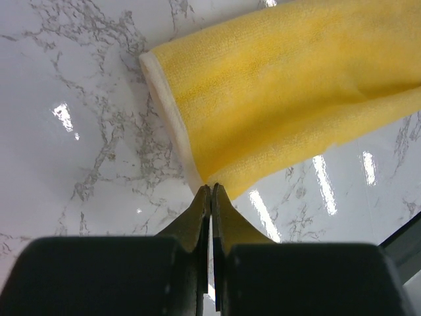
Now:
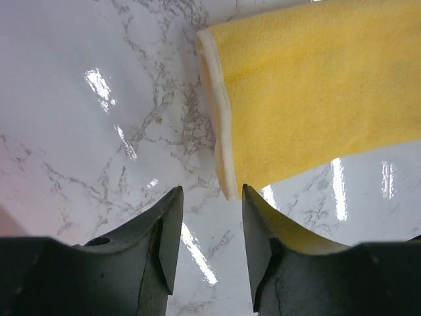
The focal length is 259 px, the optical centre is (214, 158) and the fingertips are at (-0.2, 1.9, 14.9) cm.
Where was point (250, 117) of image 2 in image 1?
[211, 137]
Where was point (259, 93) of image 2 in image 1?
[217, 110]
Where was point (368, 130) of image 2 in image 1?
[336, 124]
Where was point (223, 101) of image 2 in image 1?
[177, 124]
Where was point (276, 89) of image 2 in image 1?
[235, 101]
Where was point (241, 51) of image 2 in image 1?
[189, 69]
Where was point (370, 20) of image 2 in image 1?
[320, 20]
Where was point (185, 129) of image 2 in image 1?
[143, 161]
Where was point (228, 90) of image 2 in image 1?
[181, 111]
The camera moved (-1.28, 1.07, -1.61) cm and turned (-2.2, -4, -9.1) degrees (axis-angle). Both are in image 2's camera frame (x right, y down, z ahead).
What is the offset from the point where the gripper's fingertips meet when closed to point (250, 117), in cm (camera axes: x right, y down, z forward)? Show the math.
Same point in image 1: (211, 137)
Lens distortion: small
With the camera's turn undone = (211, 137) rotated by (2.2, 4, 9.1) degrees = (233, 128)
Shift in x = 233 - 250 = -17 px
Pixels from centre = 233 - 214 = 19 px
Depth = (focal length * move right - pixels from centre * move ahead) / shift = (259 * (-1.28) - 19 * (-1.61)) / (-17) = (-331.52 - (-30.59)) / (-17) = -300.93 / (-17) = 17.7 cm
Right of the camera = (x - centre x) * depth / focal length = (250 - 214) * 17.7 / 259 = 2.5 cm
Down from the camera = (y - centre y) * depth / focal length = (117 - 158) * 17.7 / 259 = -2.8 cm
Offset = (right, down, depth) - fingertips = (2.5, -2.8, 17.7) - (-0.2, 1.9, 14.9) = (2.7, -4.7, 2.8) cm
If I closed now, would that point be between the fingertips? no
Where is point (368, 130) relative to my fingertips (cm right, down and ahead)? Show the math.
Same point in image 1: (336, 124)
Lens distortion: too large to triangulate
Estimated depth ~ 22.2 cm
Right of the camera ~ 13.4 cm
Down from the camera ~ -2.5 cm
Offset = (right, down, depth) - fingertips = (13.4, -2.5, 22.2) - (-0.2, 1.9, 14.9) = (13.6, -4.4, 7.3) cm
If I closed now, would that point be between the fingertips? no
